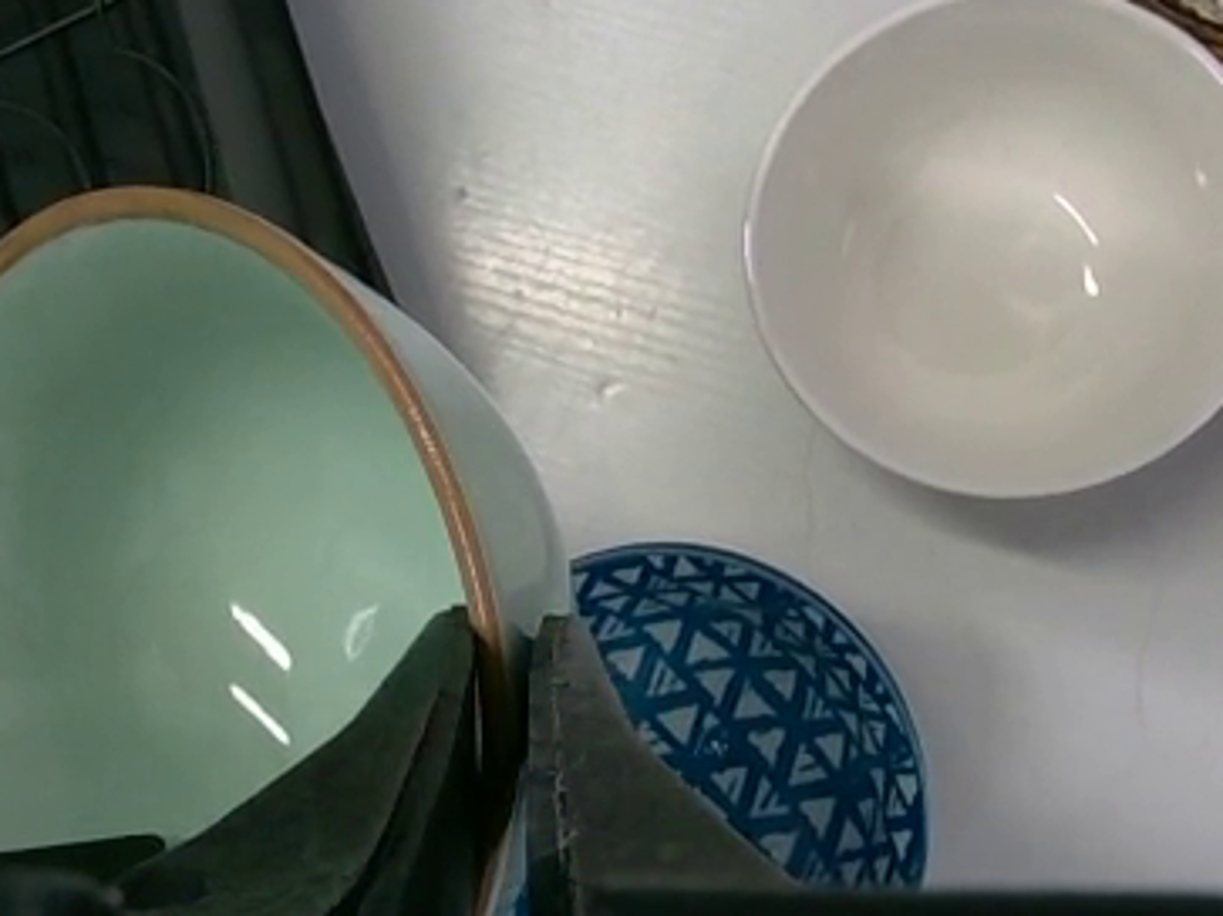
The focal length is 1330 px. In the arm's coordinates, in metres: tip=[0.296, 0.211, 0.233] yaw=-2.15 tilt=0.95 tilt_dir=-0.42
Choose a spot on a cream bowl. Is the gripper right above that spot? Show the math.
Cream bowl: at (1019, 213)
Going straight down, the gripper lands at: (507, 642)
Gap right in the picture ≈ 0.079 m
Gap up in the picture ≈ 0.097 m
Picture right, in the arm's axes = (cos(yaw), sin(yaw)) = (cos(-2.15), sin(-2.15)) = (-0.547, -0.837)
Picture up, in the arm's axes = (-sin(yaw), cos(yaw)) = (0.837, -0.547)
Move = gap right × picture right + gap up × picture up = 0.079 × (-0.547, -0.837) + 0.097 × (0.837, -0.547) = (0.038, -0.119) m
New position = tip + move = (0.296, 0.211) + (0.038, -0.119) = (0.334, 0.092) m
Length of the move = √(0.038² + (-0.119)²) = 0.125 m
Lined up (within 0.02 m)? 0.125 ≥ 0.02, so no
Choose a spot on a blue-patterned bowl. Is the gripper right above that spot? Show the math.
Blue-patterned bowl: at (749, 685)
Going straight down, the gripper lands at: (507, 642)
Gap right in the picture ≈ 0.013 m
Gap up in the picture ≈ -0.020 m
Picture right, in the arm's axes = (cos(yaw), sin(yaw)) = (cos(-2.15), sin(-2.15)) = (-0.547, -0.837)
Picture up, in the arm's axes = (-sin(yaw), cos(yaw)) = (0.837, -0.547)
Move = gap right × picture right + gap up × picture up = 0.013 × (-0.547, -0.837) + (-0.020) × (0.837, -0.547) = (-0.024, 0.000) m
New position = tip + move = (0.296, 0.211) + (-0.024, 0.000) = (0.272, 0.211) m
Length of the move = √((-0.024)² + 0.000²) = 0.024 m
Lined up (within 0.02 m)? 0.024 ≥ 0.02, so no
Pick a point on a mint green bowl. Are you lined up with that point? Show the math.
Mint green bowl: at (197, 476)
Going straight down, the gripper lands at: (507, 642)
Gap right in the picture ≈ -0.059 m
Gap up in the picture ≈ 0.021 m
Picture right, in the arm's axes = (cos(yaw), sin(yaw)) = (cos(-2.15), sin(-2.15)) = (-0.547, -0.837)
Picture up, in the arm's axes = (-sin(yaw), cos(yaw)) = (0.837, -0.547)
Move = gap right × picture right + gap up × picture up = -0.059 × (-0.547, -0.837) + 0.021 × (0.837, -0.547) = (0.050, 0.038) m
New position = tip + move = (0.296, 0.211) + (0.050, 0.038) = (0.346, 0.249) m
Length of the move = √(0.050² + 0.038²) = 0.063 m
Lined up (within 0.02 m)? 0.063 ≥ 0.02, so no
